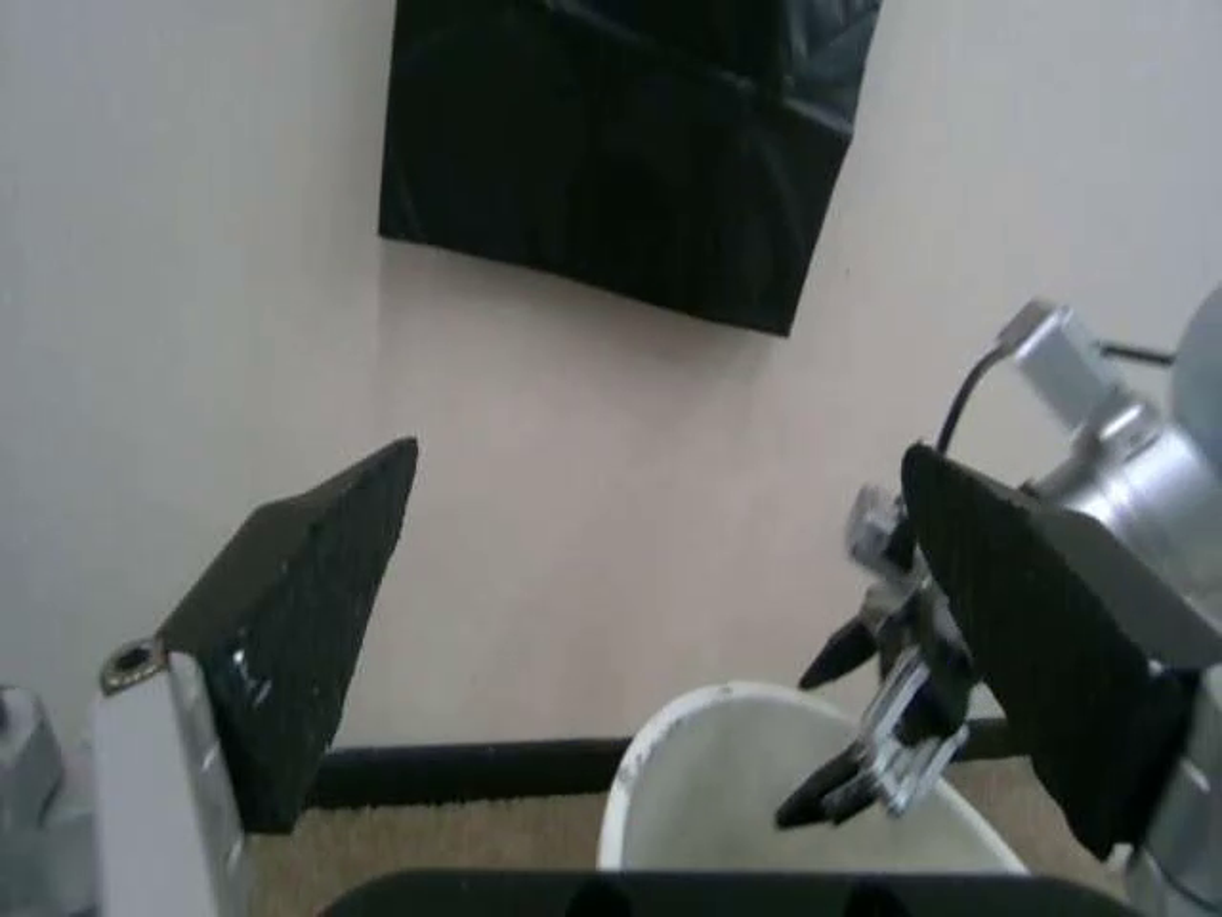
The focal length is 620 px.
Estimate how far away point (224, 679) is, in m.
0.07
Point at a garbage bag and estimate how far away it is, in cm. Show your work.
Location: (646, 151)
Endpoints: (392, 76), (838, 169)
Span in pixels = √((838 − 392)² + (169 − 76)²) = 456 px
Actual span ≈ 30.4 cm
Distance from the camera = focal length × actual span / span in pixels = 620 × 30.4 / 456 = 41.3 cm
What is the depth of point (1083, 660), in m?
0.08
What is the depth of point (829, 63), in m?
0.41
